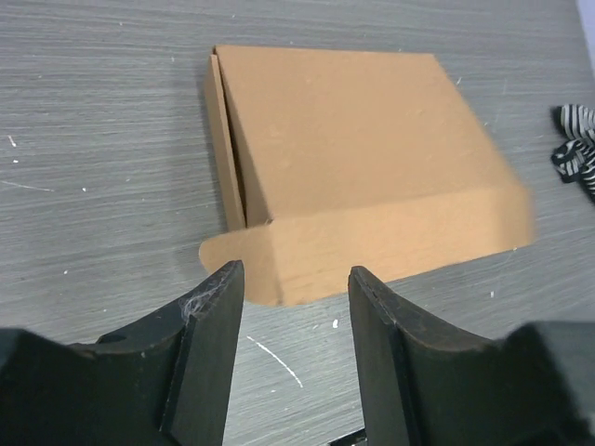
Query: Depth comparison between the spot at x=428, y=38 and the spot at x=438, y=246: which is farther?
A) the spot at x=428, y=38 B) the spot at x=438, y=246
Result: A
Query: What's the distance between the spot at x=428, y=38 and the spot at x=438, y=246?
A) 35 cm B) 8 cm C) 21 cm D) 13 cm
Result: A
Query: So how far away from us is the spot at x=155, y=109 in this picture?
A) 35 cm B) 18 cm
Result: A
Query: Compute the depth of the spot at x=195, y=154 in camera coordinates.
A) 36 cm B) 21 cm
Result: A
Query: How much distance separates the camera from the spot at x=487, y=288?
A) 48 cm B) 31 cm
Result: A
